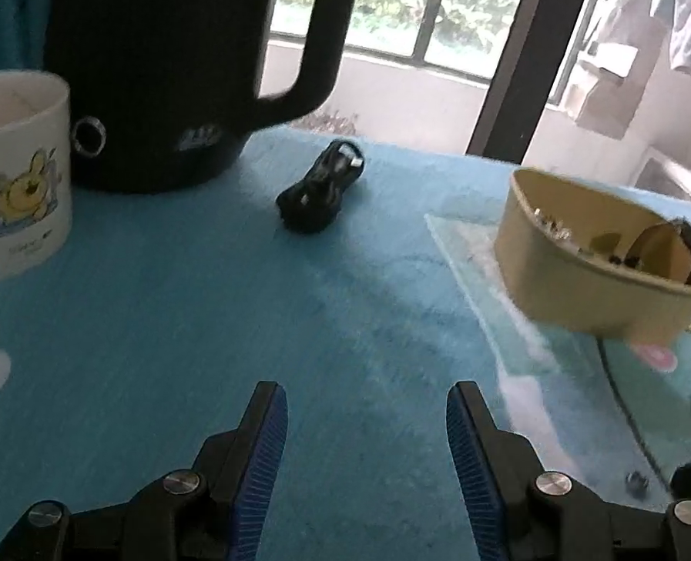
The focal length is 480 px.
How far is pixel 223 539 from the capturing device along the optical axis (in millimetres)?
71

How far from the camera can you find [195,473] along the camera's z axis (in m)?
0.08

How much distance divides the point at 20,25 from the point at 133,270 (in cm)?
31.2

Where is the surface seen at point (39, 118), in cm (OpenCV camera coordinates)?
(-13.6, -7.0, 16.9)

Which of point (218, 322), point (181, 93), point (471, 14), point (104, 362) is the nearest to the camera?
point (104, 362)

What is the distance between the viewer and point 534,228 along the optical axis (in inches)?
9.78

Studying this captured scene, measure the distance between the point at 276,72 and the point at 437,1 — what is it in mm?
721

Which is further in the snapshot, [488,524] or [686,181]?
[686,181]

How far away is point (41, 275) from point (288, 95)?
184mm

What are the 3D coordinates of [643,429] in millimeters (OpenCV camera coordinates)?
(159, 81, 210)

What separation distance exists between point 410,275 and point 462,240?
2.71 inches

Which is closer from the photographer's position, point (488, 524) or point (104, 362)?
point (488, 524)

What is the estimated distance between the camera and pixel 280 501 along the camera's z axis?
0.494 feet

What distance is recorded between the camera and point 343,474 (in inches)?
6.49

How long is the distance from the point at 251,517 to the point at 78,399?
4.46 inches

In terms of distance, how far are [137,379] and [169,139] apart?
0.485 feet

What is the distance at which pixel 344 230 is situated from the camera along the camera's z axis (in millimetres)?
295

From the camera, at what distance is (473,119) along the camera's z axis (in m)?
1.91

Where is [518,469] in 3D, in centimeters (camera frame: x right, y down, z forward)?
(3.3, 3.7, 8.3)

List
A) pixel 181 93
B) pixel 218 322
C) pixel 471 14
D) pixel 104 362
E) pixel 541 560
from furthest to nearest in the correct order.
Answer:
pixel 471 14, pixel 181 93, pixel 218 322, pixel 104 362, pixel 541 560

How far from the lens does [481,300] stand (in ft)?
0.89

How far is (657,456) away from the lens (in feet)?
0.65

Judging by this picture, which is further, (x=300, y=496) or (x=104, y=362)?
(x=104, y=362)
